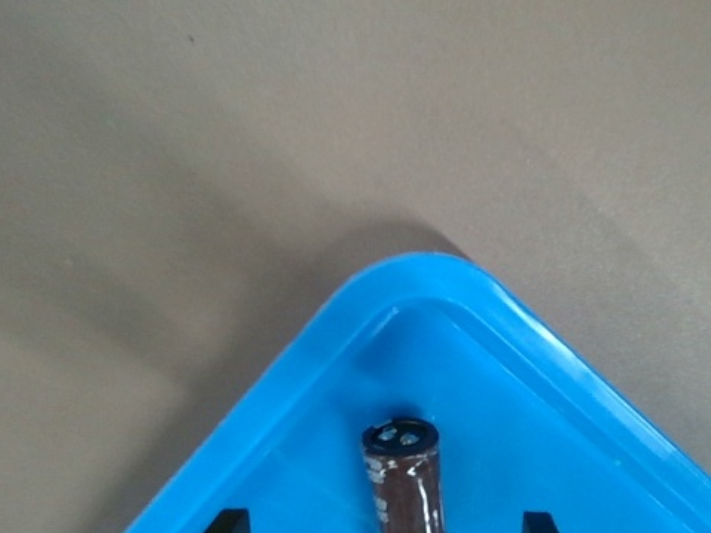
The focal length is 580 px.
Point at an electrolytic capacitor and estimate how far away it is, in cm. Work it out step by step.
Position in the image: (405, 503)
Edge pixels: (376, 507), (442, 501)
Size in pixels = sqrt((442 - 376)^2 + (507 - 501)^2) = 66 px
Physical size: about 2.5 cm
Distance from the camera = focal length * physical size / size in pixels = 580 * 2.5 / 66 = 22.0 cm
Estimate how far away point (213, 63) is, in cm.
18.7
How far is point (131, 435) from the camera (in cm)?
23.0
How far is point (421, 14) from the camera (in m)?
0.185
